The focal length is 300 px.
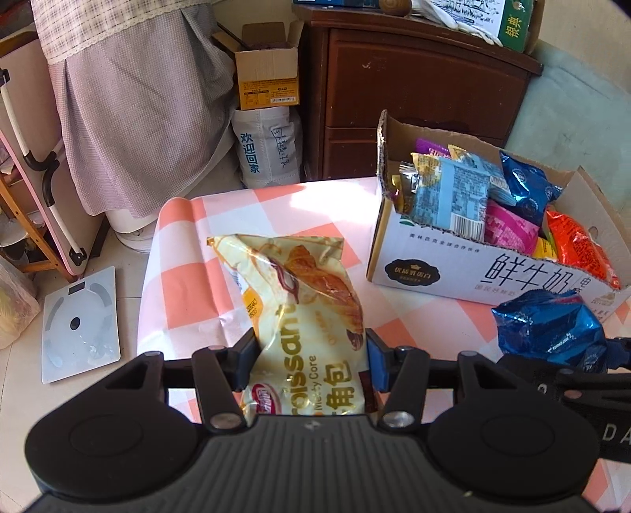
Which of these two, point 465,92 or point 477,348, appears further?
point 465,92

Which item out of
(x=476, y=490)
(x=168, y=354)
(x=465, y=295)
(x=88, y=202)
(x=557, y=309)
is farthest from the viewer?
(x=88, y=202)

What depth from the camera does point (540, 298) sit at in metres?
0.125

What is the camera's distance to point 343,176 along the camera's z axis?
575mm

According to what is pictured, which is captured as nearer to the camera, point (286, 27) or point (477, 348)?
point (477, 348)

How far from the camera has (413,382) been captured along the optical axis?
76mm

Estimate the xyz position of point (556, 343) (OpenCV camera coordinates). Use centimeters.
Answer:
(12.6, 4.0, 10.8)

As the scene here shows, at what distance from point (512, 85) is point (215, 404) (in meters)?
0.682

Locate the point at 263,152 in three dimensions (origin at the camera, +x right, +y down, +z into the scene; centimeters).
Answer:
(-11.2, -25.9, 63.4)

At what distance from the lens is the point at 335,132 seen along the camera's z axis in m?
0.496

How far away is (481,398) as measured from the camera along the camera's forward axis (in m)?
0.061

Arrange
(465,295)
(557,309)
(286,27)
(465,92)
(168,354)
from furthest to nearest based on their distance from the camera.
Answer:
(286,27), (465,92), (465,295), (168,354), (557,309)

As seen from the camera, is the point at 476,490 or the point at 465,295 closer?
the point at 476,490

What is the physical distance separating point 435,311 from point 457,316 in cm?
2.0

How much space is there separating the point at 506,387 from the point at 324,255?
11.4 cm

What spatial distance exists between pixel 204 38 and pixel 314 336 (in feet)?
1.733

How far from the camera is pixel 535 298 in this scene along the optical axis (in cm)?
12.7

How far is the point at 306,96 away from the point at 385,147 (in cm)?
40.6

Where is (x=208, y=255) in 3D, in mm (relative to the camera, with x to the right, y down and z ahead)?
(-90, -8, 245)

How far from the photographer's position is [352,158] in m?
0.544

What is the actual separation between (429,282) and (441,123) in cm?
43.9

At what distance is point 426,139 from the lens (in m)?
0.304

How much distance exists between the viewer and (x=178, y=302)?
212 millimetres
